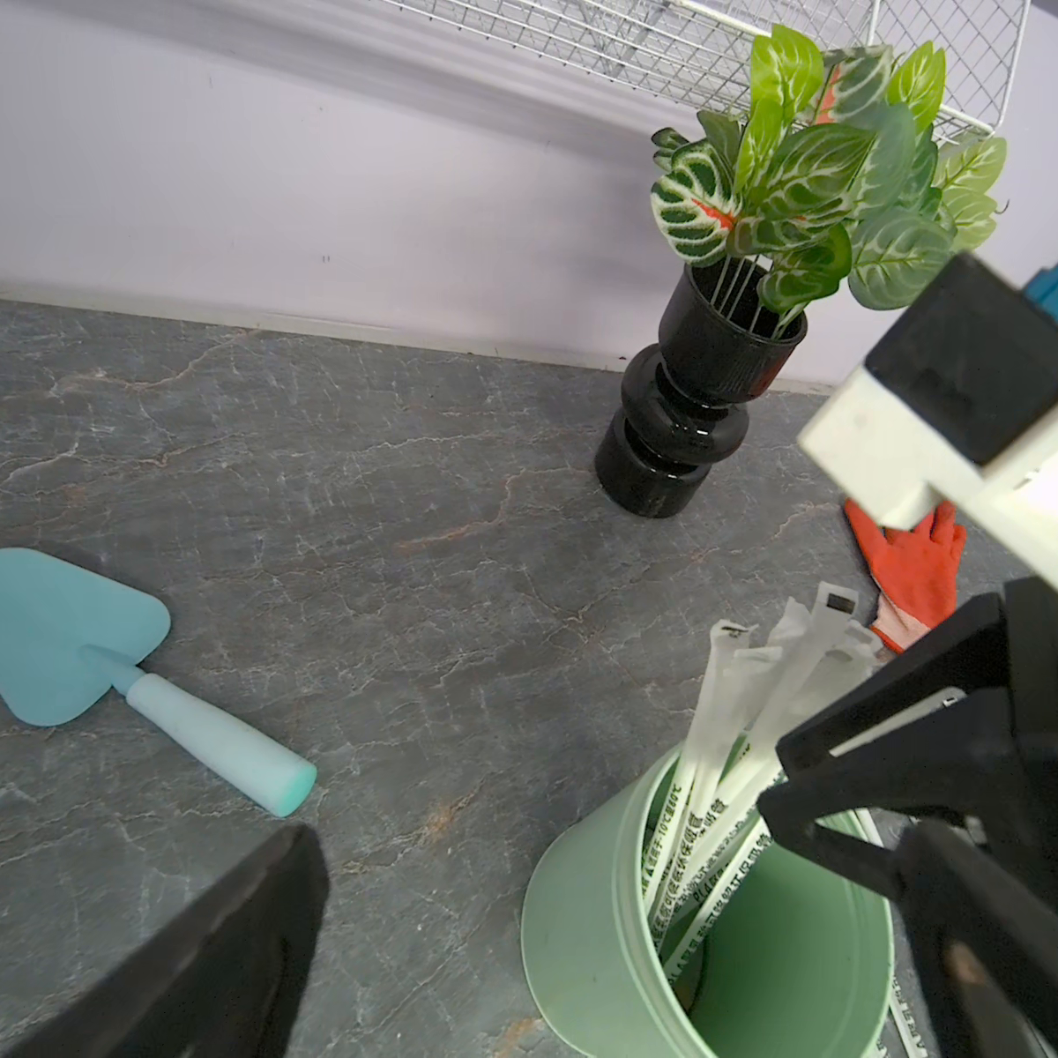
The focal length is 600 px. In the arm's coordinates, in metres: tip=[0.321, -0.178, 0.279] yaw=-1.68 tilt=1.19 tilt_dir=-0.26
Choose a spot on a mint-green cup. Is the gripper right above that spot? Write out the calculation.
Mint-green cup: at (793, 994)
Where the gripper would land: (408, 984)
Error right in the picture ≈ 0.139 m
Error up in the picture ≈ -0.007 m
Picture right, in the arm's axes = (cos(yaw), sin(yaw)) = (cos(-1.68), sin(-1.68)) = (-0.109, -0.994)
Picture up, in the arm's axes = (-sin(yaw), cos(yaw)) = (0.994, -0.109)
Move = error right · picture right + error up · picture up = 0.139 · (-0.109, -0.994) + (-0.007) · (0.994, -0.109) = (-0.022, -0.137) m
New position = tip + move = (0.321, -0.178) + (-0.022, -0.137) = (0.299, -0.315) m
Distance to move = √((-0.022)² + (-0.137)²) = 0.139 m
Lined up (within 0.02 m)? 0.139 ≥ 0.02, so no
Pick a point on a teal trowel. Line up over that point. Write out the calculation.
Teal trowel: at (58, 629)
Where the gripper would land: (408, 984)
Error right in the picture ≈ -0.205 m
Error up in the picture ≈ 0.136 m
Picture right, in the arm's axes = (cos(yaw), sin(yaw)) = (cos(-1.68), sin(-1.68)) = (-0.109, -0.994)
Picture up, in the arm's axes = (-sin(yaw), cos(yaw)) = (0.994, -0.109)
Move = error right · picture right + error up · picture up = -0.205 · (-0.109, -0.994) + 0.136 · (0.994, -0.109) = (0.158, 0.189) m
New position = tip + move = (0.321, -0.178) + (0.158, 0.189) = (0.479, 0.011) m
Distance to move = √(0.158² + 0.189²) = 0.246 m
Lined up before the move (within 0.02 m)? 0.246 ≥ 0.02, so no
